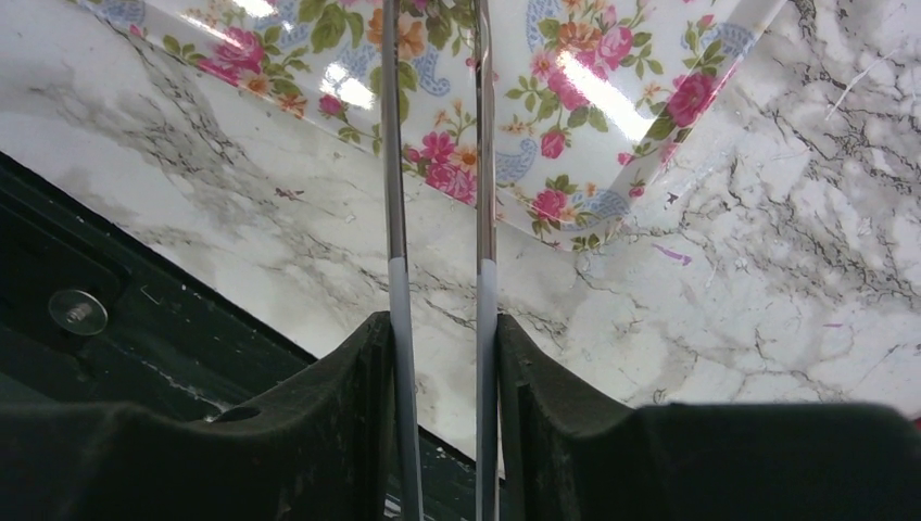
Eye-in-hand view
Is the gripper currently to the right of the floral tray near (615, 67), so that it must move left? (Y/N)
N

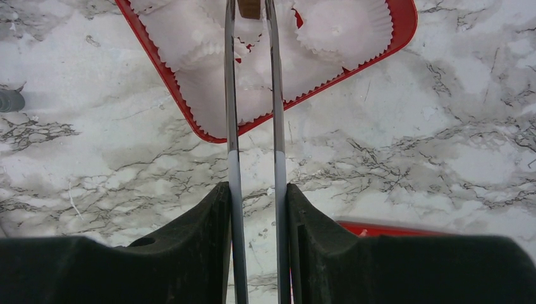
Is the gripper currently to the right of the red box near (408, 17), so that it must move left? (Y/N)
N

